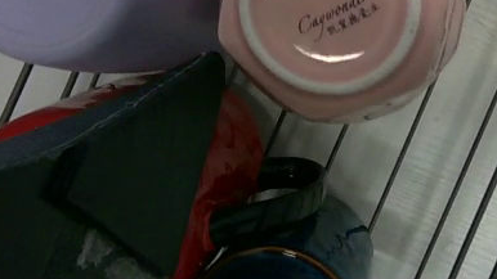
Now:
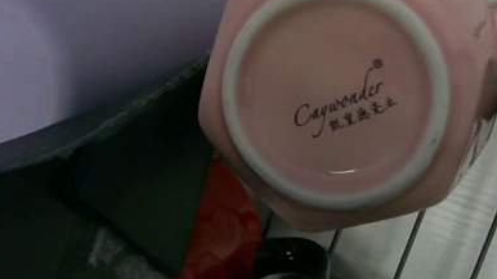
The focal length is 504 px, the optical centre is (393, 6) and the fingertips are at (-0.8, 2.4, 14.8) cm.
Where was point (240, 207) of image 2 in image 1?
[247, 132]
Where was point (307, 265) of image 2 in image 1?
[305, 181]
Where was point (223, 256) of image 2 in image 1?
[232, 165]
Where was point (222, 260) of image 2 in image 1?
[231, 168]
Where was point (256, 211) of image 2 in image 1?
[261, 135]
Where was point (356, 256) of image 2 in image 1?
[344, 187]
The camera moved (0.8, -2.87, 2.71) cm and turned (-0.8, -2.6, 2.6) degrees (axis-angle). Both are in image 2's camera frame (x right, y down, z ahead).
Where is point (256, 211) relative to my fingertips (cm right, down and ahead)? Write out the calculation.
Same point in image 1: (261, 135)
Lens distortion: small
With the camera's turn undone = (261, 135) rotated by (0.8, 2.6, -2.6) degrees = (291, 131)
Disparity in y = 131 - 211 = -80 px
Pixels from centre = 131 - 6 = 125 px
Depth = (focal length * move down - pixels from centre * move ahead) / disparity = (504 * (-2.87) - 125 * 2.71) / (-80) = (-1446.48 - 338.75) / (-80) = -1785.23 / (-80) = 22.3 cm
Right of the camera = (x - centre x) * depth / focal length = (256 - 393) * 22.3 / 504 = -6.1 cm
Down from the camera = (y - centre y) * depth / focal length = (211 - 6) * 22.3 / 504 = 9.1 cm
Offset = (right, down, depth) - fingertips = (-6.1, 9.1, 22.3) - (-0.8, 2.4, 14.8) = (-5.3, 6.7, 7.5) cm
If I closed now, would that point be between the fingertips? no
